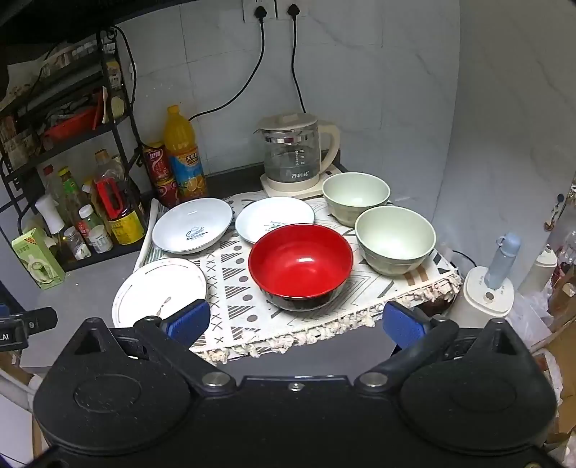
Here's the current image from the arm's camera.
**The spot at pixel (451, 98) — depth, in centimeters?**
84.1

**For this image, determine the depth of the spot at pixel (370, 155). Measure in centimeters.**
89.9

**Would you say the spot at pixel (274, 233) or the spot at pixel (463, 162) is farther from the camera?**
spot at pixel (463, 162)

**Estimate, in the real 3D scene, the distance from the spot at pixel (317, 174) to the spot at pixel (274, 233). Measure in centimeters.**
27.8

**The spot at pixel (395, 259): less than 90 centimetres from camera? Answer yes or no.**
Yes

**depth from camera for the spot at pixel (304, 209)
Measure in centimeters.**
61.2

